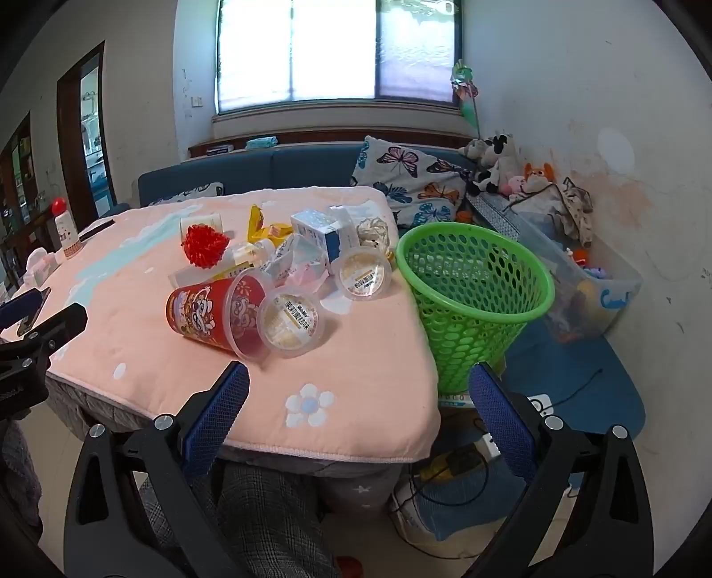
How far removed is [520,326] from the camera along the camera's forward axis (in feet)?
1.099

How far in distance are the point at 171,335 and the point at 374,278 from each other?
269 millimetres

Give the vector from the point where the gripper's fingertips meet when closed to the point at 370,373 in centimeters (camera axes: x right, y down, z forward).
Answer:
(0.9, 4.6, 12.3)

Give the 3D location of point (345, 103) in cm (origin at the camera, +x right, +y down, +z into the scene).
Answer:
(-10.1, -140.9, 176.8)

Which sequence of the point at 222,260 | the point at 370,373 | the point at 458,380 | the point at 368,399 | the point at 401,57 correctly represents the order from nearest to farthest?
the point at 368,399 → the point at 370,373 → the point at 222,260 → the point at 458,380 → the point at 401,57

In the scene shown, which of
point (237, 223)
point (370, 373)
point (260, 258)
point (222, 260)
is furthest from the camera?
point (237, 223)

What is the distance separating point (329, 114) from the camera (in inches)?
71.14

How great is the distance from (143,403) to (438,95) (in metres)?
2.470

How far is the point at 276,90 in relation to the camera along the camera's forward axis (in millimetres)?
1745

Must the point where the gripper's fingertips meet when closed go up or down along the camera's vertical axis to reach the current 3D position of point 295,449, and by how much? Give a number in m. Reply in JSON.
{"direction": "down", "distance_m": 0.096}

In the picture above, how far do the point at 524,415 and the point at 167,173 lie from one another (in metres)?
1.972

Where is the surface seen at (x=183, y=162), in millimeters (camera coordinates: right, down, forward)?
(-1152, -818, 1392)

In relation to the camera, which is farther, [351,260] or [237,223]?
[237,223]

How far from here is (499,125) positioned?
1269 millimetres

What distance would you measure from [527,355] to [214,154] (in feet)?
6.358

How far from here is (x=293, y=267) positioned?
361 millimetres

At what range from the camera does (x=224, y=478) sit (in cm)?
26.4

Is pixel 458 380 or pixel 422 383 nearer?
pixel 422 383

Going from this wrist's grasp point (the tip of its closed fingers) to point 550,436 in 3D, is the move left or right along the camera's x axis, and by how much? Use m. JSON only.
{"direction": "right", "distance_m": 0.053}

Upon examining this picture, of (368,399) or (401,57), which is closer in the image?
(368,399)

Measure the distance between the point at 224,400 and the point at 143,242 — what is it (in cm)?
63.7

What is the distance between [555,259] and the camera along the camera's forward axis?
0.638 meters

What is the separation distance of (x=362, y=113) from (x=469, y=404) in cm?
207.2

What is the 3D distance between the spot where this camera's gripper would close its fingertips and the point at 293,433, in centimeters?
12.3

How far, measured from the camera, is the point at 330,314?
31.9cm

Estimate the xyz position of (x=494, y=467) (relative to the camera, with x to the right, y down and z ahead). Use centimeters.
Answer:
(25.3, 33.9, 38.3)

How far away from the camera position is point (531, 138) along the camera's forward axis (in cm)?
101.0
